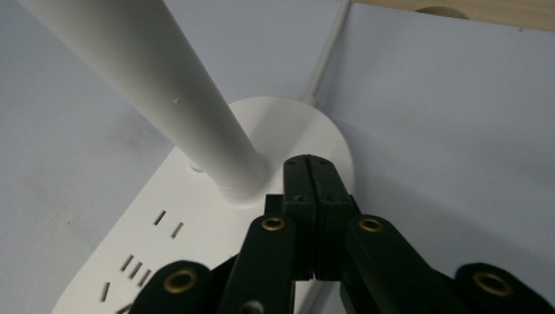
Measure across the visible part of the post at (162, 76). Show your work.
Actual span ≈ 2.0 cm
Edges: (134, 106), (191, 46)
Span in pixels = √((191 − 134)² + (106 − 46)²) = 83 px
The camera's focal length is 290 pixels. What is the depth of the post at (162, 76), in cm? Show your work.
Distance from the camera = focal length × actual span ÷ span in pixels = 290 × 2.0 ÷ 83 = 7.0 cm
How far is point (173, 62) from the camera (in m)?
0.064
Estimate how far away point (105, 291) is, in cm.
12.5
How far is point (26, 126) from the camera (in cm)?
24.5
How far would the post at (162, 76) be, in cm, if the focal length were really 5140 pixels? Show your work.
Distance from the camera = focal length × actual span ÷ span in pixels = 5140 × 2.0 ÷ 83 = 123.9 cm
